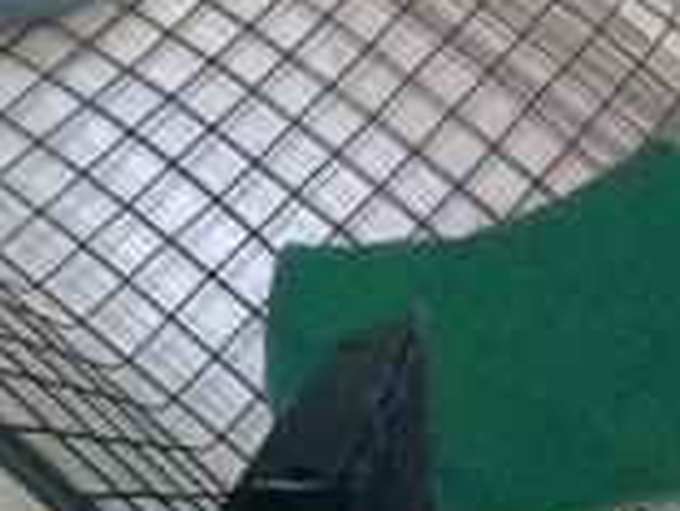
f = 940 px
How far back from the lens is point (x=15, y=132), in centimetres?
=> 23.8
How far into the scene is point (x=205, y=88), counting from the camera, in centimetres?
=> 23.5
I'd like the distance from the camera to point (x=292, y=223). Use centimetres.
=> 21.9
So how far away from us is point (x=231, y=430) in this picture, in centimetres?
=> 20.4
